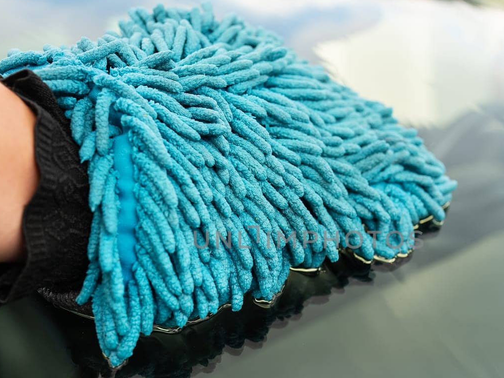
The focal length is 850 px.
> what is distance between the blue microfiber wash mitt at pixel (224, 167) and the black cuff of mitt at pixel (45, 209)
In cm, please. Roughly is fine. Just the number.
8
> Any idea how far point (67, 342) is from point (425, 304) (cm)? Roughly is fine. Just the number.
17
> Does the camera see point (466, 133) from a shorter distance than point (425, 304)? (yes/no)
No
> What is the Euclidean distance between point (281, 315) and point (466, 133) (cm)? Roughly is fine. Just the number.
18
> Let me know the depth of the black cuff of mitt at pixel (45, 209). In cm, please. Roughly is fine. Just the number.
33
